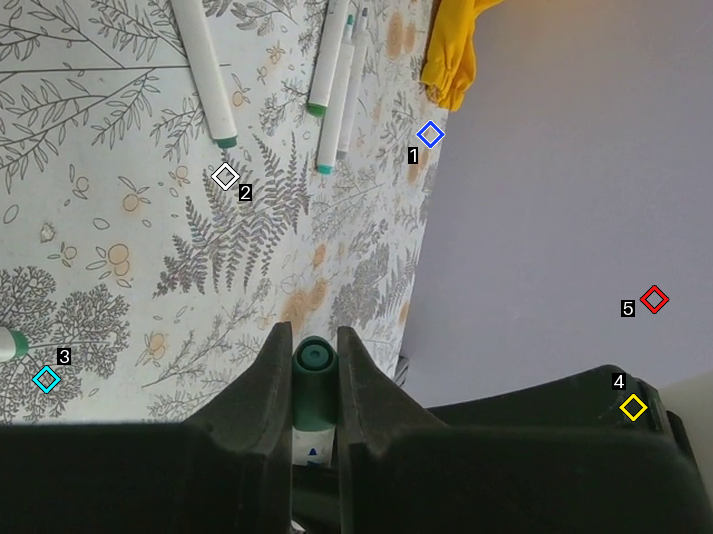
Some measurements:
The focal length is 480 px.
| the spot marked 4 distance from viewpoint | 14.0 cm |
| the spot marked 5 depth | 66.7 cm |
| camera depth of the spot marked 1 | 61.9 cm |
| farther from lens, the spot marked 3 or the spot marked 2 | The spot marked 2 |
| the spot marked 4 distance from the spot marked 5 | 61.7 cm |
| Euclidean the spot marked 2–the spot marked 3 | 13.7 cm |
